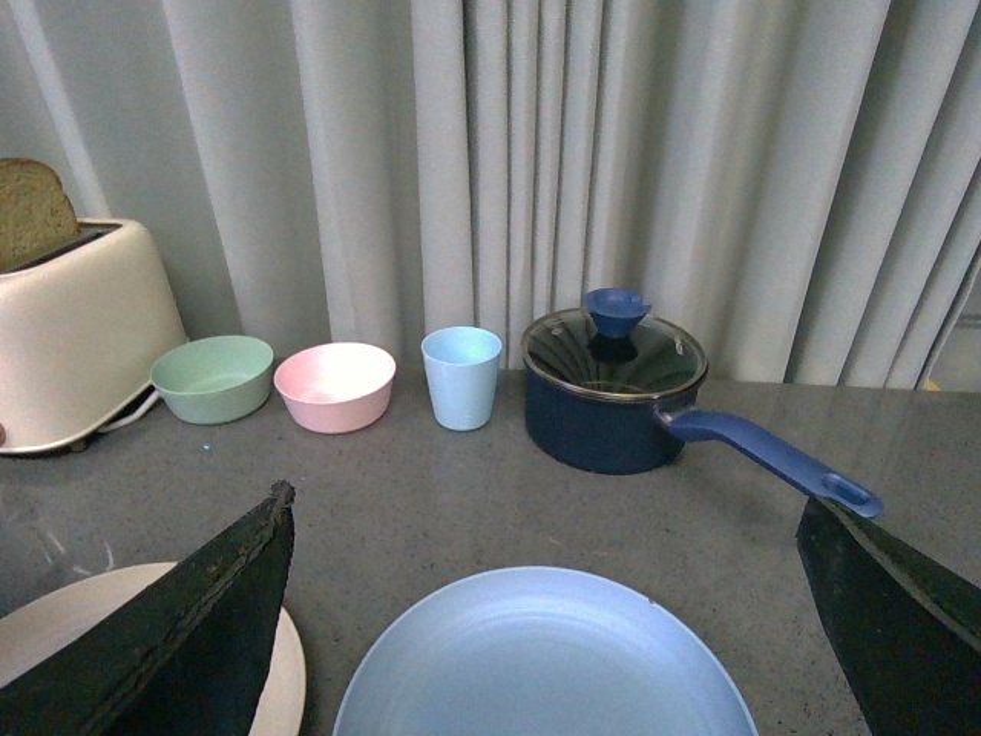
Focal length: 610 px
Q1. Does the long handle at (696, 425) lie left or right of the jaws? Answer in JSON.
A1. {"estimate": "right"}

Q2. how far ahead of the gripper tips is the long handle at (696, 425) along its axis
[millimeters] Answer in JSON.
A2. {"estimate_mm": 311}

